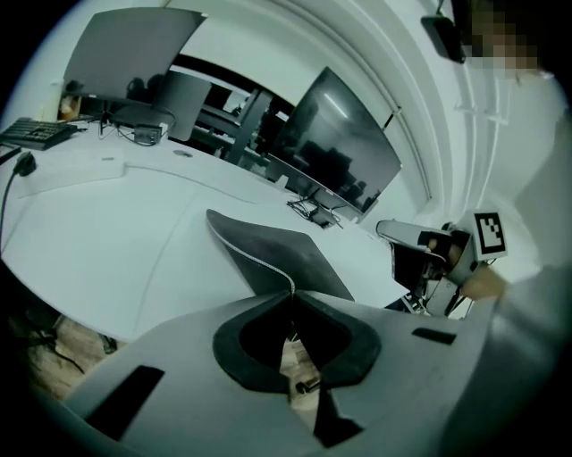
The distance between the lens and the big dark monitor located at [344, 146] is 0.437 metres.
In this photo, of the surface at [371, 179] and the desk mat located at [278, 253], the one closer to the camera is the desk mat located at [278, 253].
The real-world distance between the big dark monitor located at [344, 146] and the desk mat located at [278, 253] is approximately 0.464 metres.
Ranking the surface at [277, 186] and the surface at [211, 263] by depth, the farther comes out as the surface at [277, 186].
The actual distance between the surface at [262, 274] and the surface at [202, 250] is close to 0.086 metres.
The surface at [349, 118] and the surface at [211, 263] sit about 0.571 metres from each other.
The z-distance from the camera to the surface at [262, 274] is 0.178 metres.
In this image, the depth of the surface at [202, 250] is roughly 0.156 metres.
